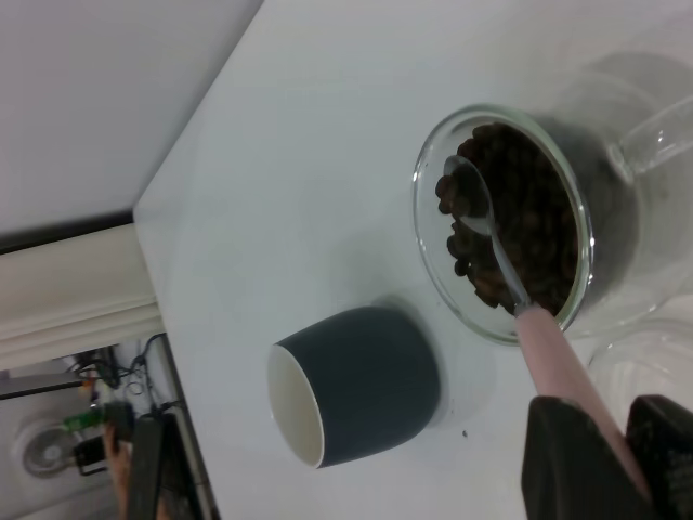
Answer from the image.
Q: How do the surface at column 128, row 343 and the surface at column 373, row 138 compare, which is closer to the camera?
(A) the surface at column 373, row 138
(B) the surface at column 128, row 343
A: A
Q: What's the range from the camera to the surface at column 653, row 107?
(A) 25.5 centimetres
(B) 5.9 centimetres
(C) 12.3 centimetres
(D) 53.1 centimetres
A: A
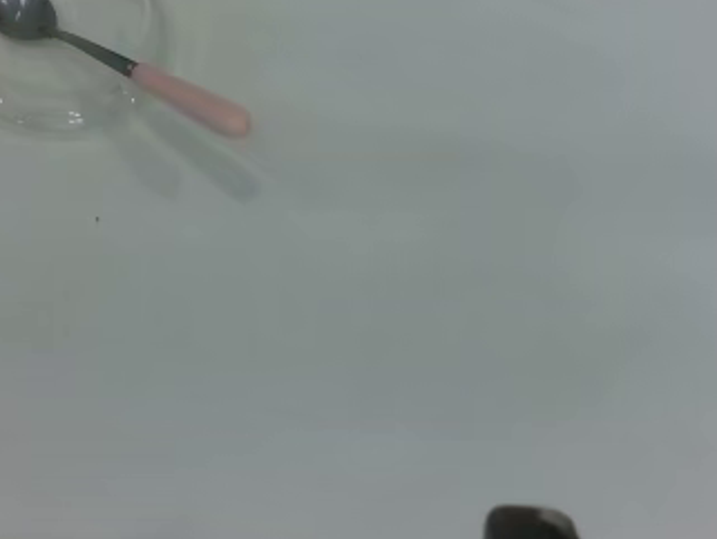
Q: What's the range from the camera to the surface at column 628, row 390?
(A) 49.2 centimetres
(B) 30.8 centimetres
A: A
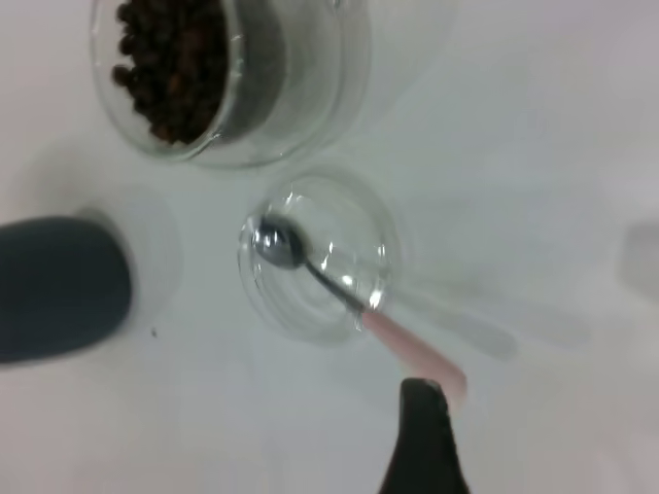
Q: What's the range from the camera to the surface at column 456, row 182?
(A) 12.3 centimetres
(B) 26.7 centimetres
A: B
